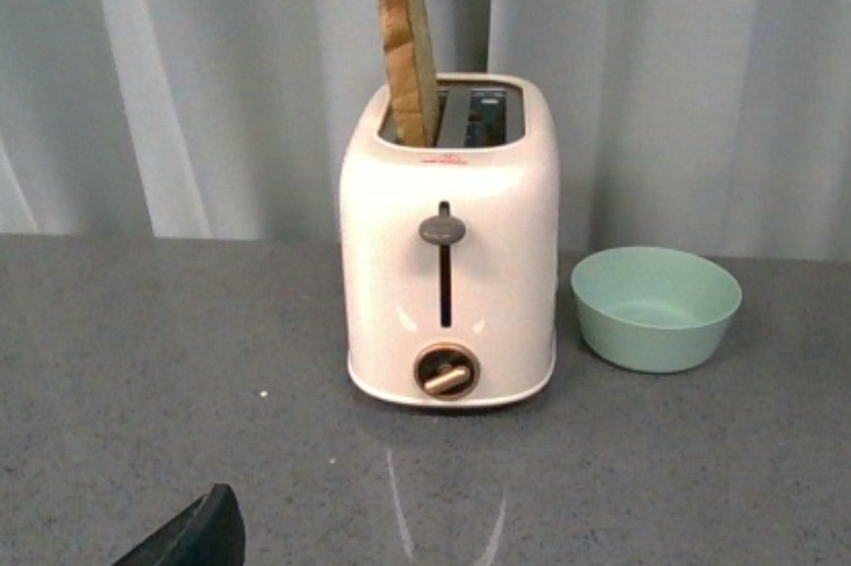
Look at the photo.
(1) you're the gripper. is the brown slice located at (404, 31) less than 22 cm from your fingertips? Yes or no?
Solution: No.
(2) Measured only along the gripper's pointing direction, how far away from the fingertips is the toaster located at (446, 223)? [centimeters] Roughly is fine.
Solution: ~33 cm.
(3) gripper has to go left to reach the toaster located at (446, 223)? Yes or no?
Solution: Yes.
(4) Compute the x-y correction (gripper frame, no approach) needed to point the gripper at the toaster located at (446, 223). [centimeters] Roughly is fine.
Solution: 3 cm to the left, 9 cm down.
